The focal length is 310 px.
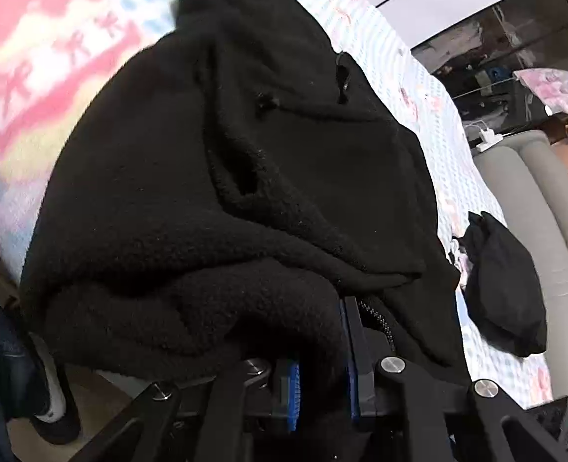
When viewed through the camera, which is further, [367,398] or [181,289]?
[181,289]

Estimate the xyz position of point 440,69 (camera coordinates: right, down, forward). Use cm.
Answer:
(110.1, -118.2, 178.9)

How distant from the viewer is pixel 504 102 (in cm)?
173.3

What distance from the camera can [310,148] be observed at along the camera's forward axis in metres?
0.232

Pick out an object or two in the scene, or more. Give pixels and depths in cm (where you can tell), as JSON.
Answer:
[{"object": "bedspread", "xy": [54, 22]}, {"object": "bulky black fleece jacket", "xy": [228, 176], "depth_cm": 16.6}]

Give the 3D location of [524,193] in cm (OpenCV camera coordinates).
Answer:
(112.3, -17.4, 111.0)

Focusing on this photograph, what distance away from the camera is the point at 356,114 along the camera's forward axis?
25.8 centimetres

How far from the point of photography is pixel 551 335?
68.8cm

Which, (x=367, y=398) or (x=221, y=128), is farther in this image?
(x=221, y=128)

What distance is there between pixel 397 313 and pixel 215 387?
0.173 metres

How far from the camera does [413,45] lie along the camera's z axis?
5.581 feet

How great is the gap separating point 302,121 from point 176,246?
17.5 centimetres

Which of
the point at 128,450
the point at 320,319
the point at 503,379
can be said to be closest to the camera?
the point at 128,450

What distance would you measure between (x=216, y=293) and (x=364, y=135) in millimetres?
219

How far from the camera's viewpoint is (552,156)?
3.716 ft

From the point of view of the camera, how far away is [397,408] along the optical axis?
0.200ft

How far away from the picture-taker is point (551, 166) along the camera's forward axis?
3.593ft

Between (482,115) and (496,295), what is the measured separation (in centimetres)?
204.4
